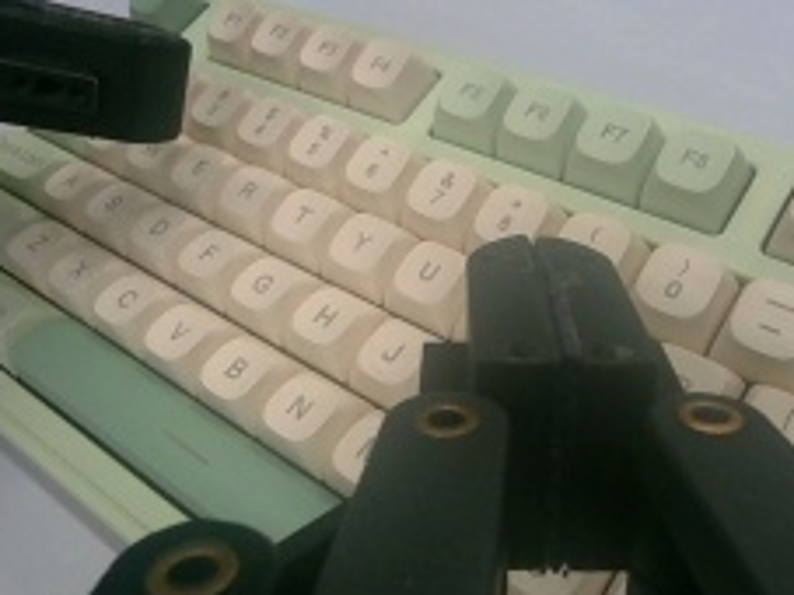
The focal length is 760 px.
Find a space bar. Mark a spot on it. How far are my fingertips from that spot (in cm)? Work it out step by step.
Where the fingertips would meet: at (537, 365), depth ~ 11.2 cm
Space bar: at (229, 481), depth ~ 14.6 cm
Ahead = object depth - fingertip depth = 14.6 - 11.2 = 3.4 cm
Right of the fingertips ~ -5.6 cm
Down from the fingertips ~ 2.5 cm
Total distance = sqrt(ahead**2 + right**2 + down**2) = sqrt(3.4**2 + (-5.6)**2 + 2.5**2) = 7.0 cm
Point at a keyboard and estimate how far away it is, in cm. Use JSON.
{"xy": [173, 302], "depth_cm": 17.2}
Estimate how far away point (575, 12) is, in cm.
25.4
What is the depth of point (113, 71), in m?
0.160
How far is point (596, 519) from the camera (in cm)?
8.1
